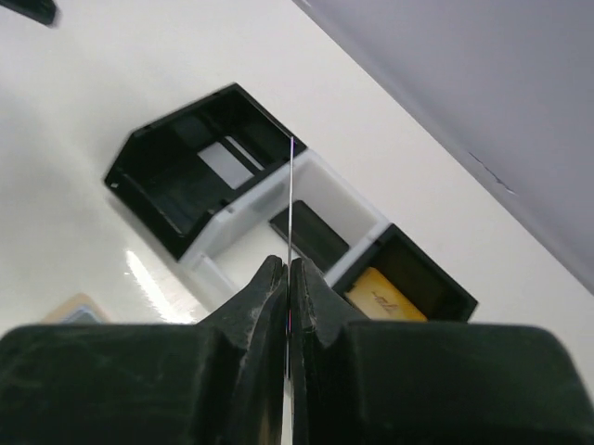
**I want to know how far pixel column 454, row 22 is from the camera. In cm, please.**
About 52.7 centimeters

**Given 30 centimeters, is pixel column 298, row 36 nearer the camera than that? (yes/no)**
No

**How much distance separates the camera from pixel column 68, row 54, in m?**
About 0.471 meters

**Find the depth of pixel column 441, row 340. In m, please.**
About 0.032 meters

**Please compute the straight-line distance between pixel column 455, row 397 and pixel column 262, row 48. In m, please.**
About 0.632 meters

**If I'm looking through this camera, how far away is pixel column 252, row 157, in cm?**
About 46.7 centimeters

